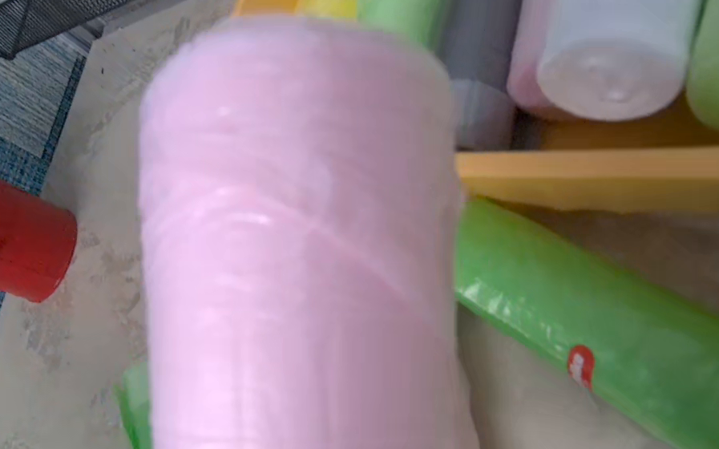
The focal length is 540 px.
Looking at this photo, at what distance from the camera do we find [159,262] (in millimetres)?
74

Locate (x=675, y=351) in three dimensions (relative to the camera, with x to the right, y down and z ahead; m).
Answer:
(0.098, 0.039, 0.179)

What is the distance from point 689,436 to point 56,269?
1.620ft

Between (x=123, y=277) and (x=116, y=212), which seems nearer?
(x=123, y=277)

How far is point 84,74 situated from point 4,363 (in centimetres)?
31.9

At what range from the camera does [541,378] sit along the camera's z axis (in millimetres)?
236

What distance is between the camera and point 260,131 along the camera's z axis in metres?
0.071

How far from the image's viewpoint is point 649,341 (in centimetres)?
18.3

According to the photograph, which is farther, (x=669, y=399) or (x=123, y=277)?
(x=123, y=277)

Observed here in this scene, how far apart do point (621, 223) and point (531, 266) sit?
52 mm

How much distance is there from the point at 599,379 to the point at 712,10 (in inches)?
4.26

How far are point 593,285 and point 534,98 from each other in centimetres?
8.2

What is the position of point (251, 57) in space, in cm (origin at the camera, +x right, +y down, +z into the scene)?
(-1.5, -2.0, 7.2)

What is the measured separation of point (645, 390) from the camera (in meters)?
0.180

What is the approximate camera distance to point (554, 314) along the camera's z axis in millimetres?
202

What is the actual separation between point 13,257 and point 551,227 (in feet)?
1.435

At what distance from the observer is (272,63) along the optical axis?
2.86 inches

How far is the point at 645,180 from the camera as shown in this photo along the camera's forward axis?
17.9 centimetres

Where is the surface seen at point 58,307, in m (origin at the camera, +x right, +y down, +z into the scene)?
(-0.282, 0.072, 0.471)

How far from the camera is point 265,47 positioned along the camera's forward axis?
0.073 m

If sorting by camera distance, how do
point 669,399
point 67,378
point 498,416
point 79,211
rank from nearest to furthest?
point 669,399 < point 498,416 < point 67,378 < point 79,211

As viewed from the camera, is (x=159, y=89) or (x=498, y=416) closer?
(x=159, y=89)

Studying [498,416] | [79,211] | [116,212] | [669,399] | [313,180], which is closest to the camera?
[313,180]
